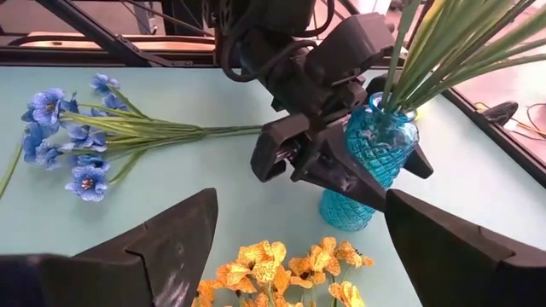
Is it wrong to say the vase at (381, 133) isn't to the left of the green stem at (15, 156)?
No

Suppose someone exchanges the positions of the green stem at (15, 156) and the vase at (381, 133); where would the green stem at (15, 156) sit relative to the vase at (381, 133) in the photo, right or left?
Right

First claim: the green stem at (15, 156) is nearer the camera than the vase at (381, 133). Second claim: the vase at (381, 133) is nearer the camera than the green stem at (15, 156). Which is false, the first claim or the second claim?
The first claim

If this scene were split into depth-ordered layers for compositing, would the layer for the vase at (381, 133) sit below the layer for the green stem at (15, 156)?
No

